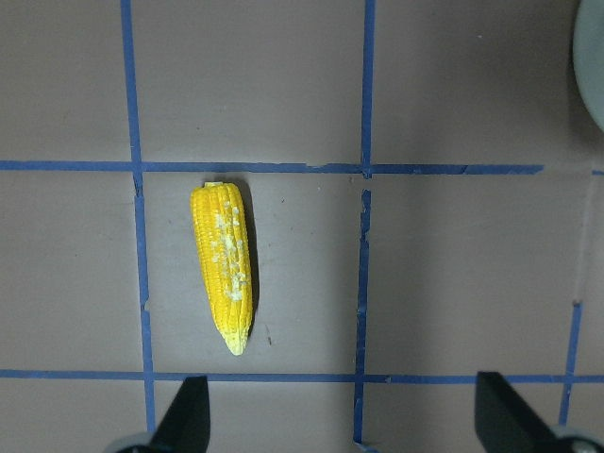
How far would my fingertips travel in a straight line to get to the corn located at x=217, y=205?

9.6 inches

